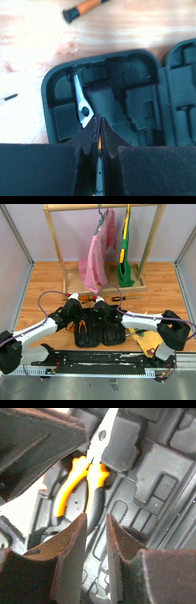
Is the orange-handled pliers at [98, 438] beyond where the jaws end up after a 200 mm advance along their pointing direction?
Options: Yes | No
No
